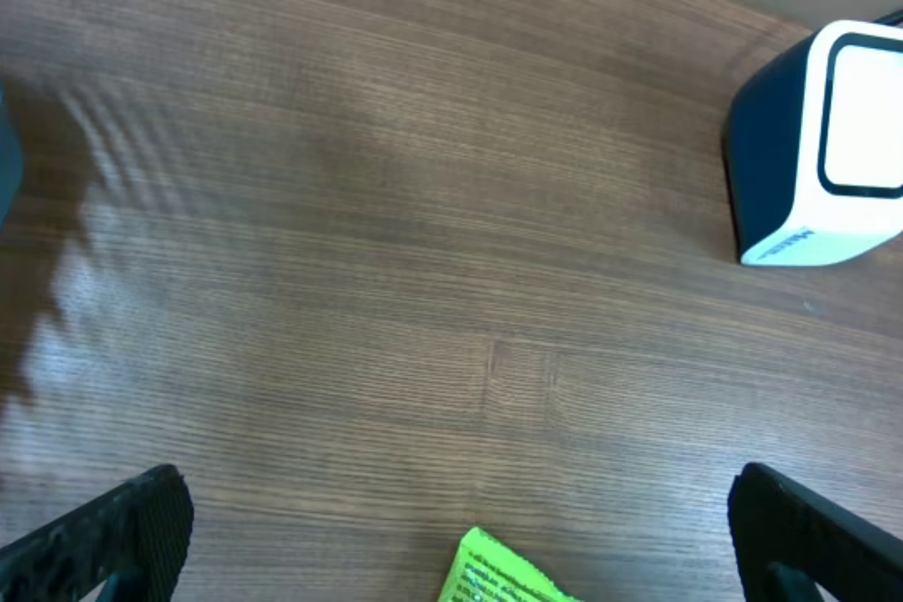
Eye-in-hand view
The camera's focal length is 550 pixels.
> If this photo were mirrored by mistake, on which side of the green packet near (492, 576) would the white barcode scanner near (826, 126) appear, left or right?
Left.
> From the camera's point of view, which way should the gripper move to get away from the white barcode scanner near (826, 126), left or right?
Left.
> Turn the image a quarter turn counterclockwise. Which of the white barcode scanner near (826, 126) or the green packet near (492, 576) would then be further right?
The green packet.
